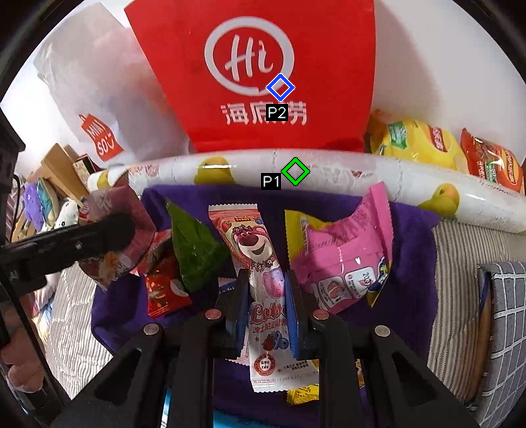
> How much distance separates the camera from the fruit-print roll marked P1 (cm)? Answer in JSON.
{"answer_cm": 18.1}
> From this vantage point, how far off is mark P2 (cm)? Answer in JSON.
{"answer_cm": 15.6}
